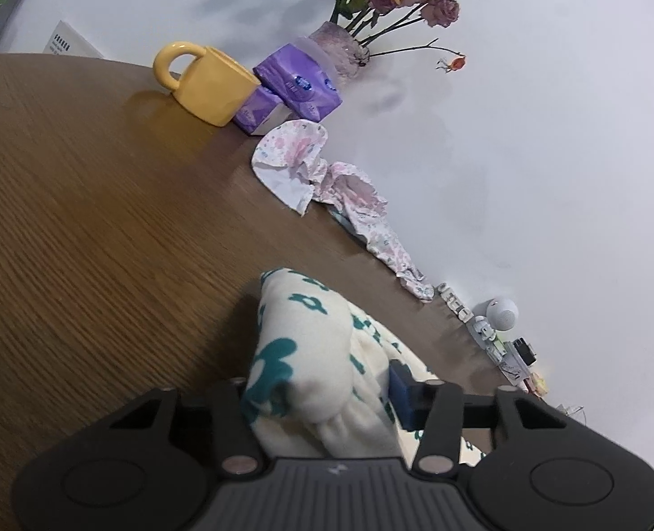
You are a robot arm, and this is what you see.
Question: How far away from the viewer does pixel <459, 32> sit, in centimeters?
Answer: approximately 56.4 centimeters

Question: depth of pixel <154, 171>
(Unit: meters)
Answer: approximately 0.222 meters

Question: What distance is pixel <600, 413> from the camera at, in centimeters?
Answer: approximately 86.9 centimeters

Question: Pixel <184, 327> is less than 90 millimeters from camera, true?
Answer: no

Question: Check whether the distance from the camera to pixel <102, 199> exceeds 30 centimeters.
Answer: no

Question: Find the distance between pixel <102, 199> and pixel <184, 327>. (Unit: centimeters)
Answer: approximately 9.3 centimeters

